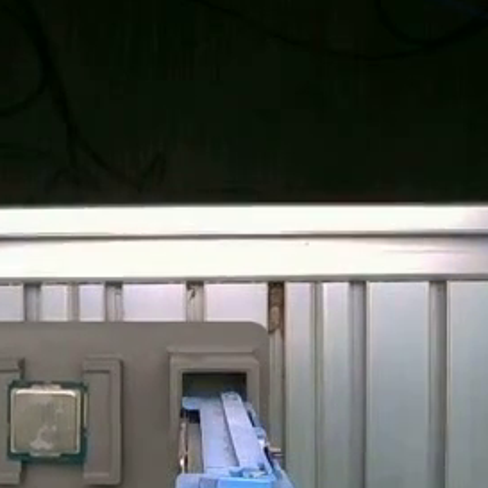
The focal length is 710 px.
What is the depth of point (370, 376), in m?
0.350
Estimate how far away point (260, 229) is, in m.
0.346
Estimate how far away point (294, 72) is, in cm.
116.4
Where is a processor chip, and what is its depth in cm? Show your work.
Location: (45, 413)
Edge pixels: (9, 420), (83, 420)
Size in the image = 83 - 9 = 74 px
True size ≈ 3.4 cm
Distance = focal length * true size / size in the image = 710 * 3.4 / 74 = 32.6 cm
